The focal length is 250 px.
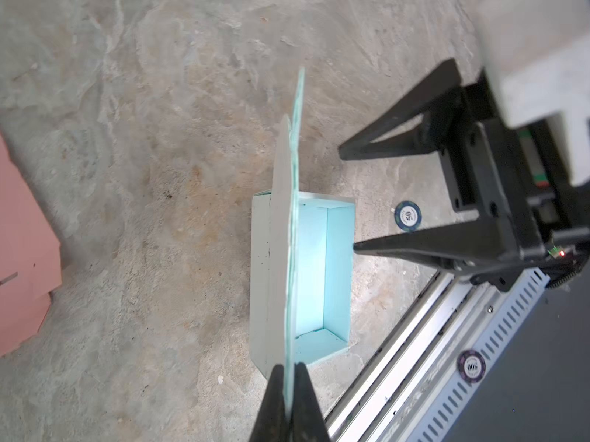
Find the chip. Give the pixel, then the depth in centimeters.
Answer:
(408, 216), 35.5 centimeters

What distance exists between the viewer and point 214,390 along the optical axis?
283mm

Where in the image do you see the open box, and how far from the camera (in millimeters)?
[336,268], 272 millimeters

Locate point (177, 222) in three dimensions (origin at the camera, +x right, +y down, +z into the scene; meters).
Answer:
(-0.145, 0.003, 0.301)

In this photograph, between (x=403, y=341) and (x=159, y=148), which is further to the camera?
(x=403, y=341)

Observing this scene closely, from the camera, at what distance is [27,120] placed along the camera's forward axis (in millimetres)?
286

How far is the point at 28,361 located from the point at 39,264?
10.0 cm

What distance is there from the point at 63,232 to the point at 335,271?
0.31 metres

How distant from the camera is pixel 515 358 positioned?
352 millimetres

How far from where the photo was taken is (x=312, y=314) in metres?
0.28

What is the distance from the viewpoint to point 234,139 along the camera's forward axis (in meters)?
0.33

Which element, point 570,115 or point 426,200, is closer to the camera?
point 570,115

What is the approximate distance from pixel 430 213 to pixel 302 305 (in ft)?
0.77

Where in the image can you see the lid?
(292, 229)

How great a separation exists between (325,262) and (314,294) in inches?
1.44

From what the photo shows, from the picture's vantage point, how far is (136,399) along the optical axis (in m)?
0.27

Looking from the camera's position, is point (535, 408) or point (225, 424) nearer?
point (225, 424)

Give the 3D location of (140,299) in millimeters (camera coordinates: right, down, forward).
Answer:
(-182, 87, 282)

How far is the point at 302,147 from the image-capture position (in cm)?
34.3

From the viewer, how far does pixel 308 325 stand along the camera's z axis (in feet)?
0.90
